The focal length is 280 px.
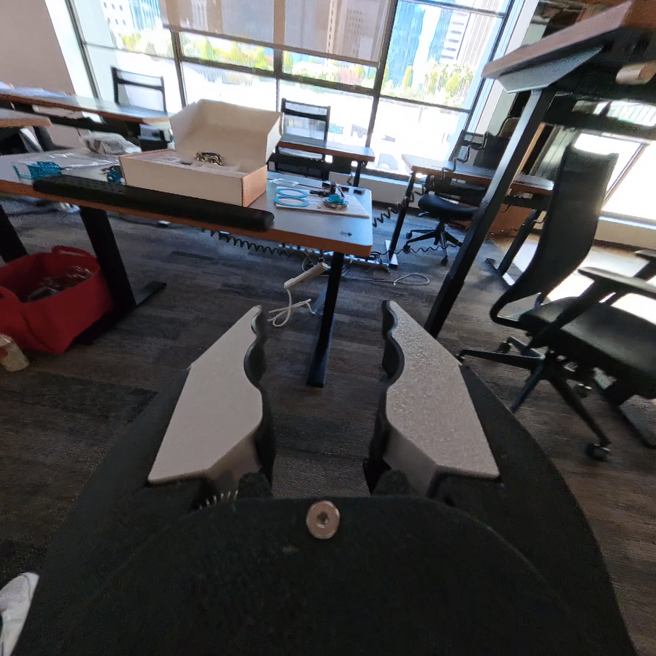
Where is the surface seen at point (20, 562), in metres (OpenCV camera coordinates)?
(-0.751, 0.572, 0.672)

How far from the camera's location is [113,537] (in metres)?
0.051

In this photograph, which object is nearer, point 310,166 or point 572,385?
point 572,385

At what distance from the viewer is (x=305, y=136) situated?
2460mm

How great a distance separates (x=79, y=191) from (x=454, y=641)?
3.290 ft

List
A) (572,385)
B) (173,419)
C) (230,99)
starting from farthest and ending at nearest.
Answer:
1. (230,99)
2. (572,385)
3. (173,419)

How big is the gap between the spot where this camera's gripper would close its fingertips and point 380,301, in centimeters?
176.4

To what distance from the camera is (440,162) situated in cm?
221.6

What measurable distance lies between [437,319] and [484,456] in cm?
124.0

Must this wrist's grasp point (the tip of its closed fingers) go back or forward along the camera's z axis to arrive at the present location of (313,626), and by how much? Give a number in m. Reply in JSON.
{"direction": "back", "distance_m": 0.114}

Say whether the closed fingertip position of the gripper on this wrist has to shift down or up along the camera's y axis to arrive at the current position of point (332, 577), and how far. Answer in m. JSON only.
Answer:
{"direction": "down", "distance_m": 0.052}

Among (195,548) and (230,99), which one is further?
(230,99)

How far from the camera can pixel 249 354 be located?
0.098 meters

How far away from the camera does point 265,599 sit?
0.135 ft

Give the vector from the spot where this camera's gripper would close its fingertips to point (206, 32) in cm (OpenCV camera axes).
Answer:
(-137.8, -333.5, 296.3)

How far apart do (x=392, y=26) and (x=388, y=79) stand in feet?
1.411

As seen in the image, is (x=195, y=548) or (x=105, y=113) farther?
(x=105, y=113)

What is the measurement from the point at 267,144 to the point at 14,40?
478.6 centimetres

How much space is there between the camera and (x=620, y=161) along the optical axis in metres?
3.516

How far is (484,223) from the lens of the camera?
961mm

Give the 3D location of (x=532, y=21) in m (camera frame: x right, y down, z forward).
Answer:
(1.983, -2.970, 2.668)

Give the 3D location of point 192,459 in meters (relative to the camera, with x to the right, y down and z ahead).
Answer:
(-0.032, 0.031, 0.064)

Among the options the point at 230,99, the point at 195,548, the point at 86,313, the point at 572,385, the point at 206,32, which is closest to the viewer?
the point at 195,548

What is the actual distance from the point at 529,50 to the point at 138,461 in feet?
3.740

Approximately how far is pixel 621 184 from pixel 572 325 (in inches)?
172.95

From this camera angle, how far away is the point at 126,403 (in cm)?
103.7

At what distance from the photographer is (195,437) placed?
69 millimetres
